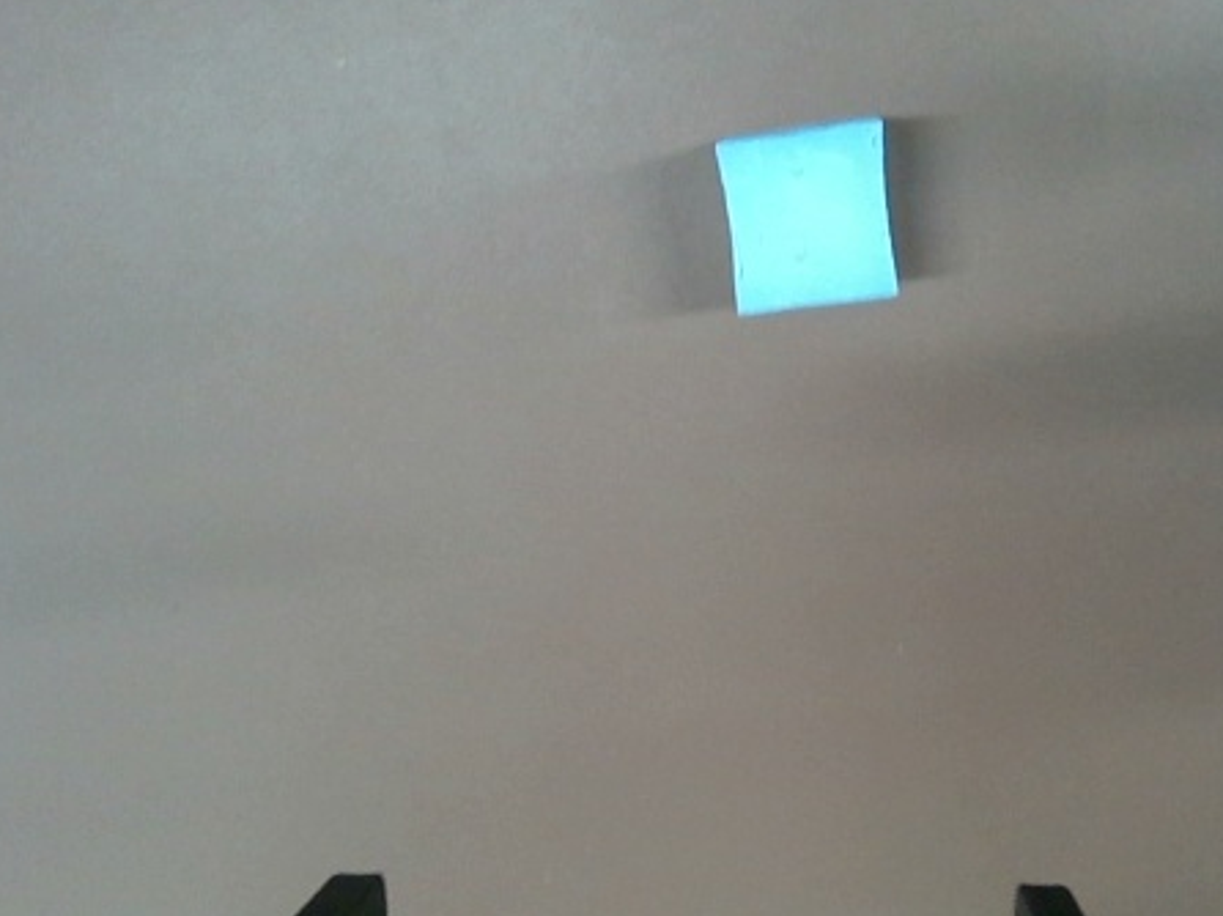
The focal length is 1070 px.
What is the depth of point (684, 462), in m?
0.480
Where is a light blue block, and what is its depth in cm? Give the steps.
Position in the image: (804, 190)
Opposite edges: (798, 129), (819, 306)
Apparent size = sqrt((819 - 798)^2 + (306 - 129)^2) = 178 px
True size: about 6.2 cm
Depth = focal length * true size / apparent size = 1070 * 6.2 / 178 = 37.3 cm
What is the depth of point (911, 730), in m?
0.530
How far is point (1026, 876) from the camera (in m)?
0.562
